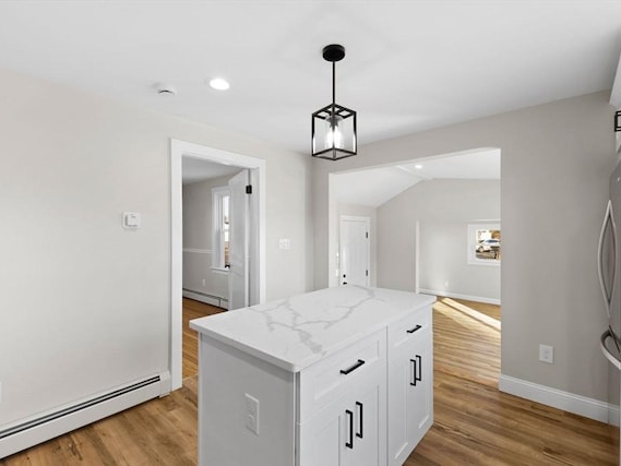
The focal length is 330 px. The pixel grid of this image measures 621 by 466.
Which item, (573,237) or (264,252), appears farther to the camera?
(264,252)

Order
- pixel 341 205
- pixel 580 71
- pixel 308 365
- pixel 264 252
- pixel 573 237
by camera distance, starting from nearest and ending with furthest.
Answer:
pixel 308 365 → pixel 580 71 → pixel 573 237 → pixel 264 252 → pixel 341 205

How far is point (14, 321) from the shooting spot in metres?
2.08

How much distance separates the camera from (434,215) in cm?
659

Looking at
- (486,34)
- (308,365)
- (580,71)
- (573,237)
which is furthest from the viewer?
(573,237)

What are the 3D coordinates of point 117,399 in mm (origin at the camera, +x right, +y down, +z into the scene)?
(-1425, 1232, 2478)

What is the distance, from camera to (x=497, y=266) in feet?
20.9

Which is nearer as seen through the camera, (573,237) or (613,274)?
(613,274)

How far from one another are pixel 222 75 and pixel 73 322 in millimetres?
1949

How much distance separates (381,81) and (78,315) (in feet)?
8.60

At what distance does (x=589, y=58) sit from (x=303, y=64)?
166cm

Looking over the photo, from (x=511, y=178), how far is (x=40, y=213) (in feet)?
11.3

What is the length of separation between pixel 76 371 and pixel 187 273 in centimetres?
431

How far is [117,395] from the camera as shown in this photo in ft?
8.16

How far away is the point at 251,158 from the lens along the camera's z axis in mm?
3495

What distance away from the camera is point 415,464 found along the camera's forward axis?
6.30ft

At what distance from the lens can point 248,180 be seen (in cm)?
369

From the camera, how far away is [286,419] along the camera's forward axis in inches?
46.9

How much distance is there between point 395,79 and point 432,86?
310 millimetres

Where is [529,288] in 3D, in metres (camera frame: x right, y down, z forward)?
(1.75, 0.44, 2.66)

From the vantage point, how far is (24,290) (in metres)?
2.11

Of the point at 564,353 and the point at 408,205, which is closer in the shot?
the point at 564,353

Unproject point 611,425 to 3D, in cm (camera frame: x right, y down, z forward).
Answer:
(199, 127, 220)
